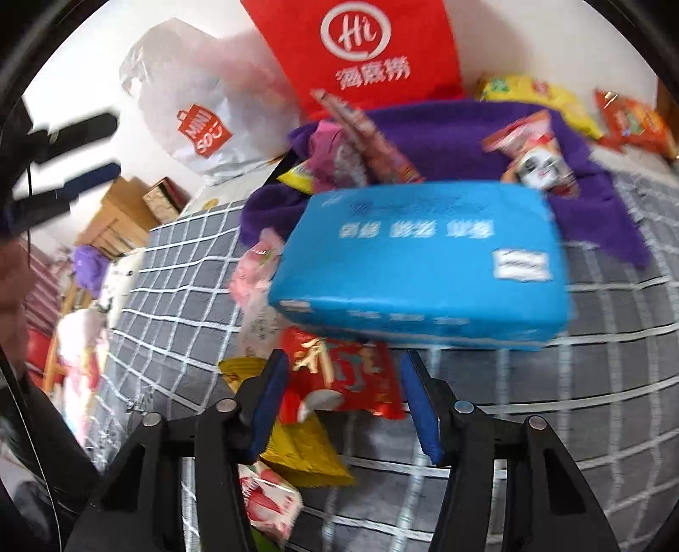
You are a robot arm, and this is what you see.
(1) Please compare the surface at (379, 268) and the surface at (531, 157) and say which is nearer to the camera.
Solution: surface at (379, 268)
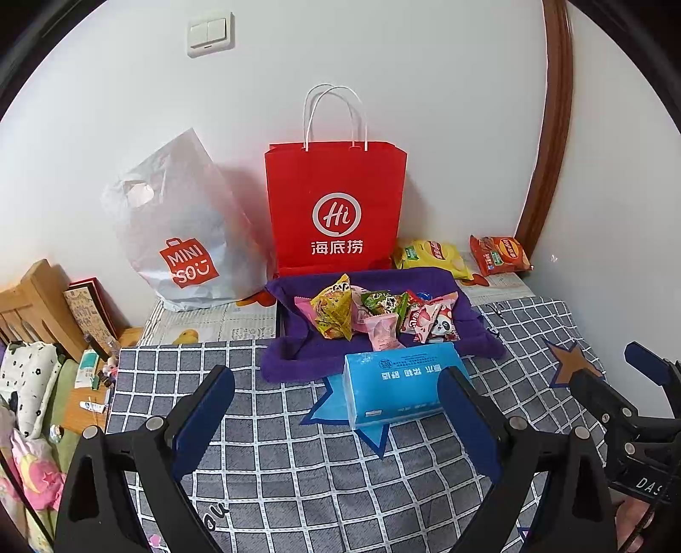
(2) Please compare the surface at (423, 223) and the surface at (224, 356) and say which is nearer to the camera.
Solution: surface at (224, 356)
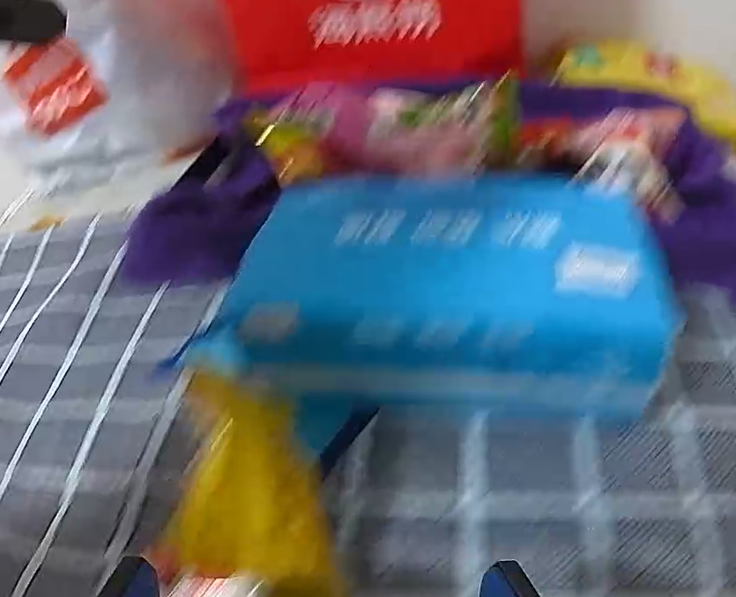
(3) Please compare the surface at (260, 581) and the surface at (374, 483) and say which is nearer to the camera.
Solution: surface at (260, 581)
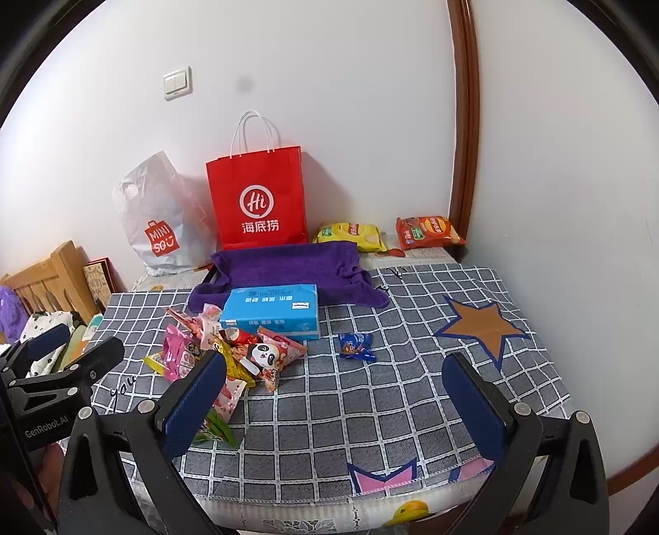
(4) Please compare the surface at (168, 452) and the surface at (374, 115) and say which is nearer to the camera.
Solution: surface at (168, 452)
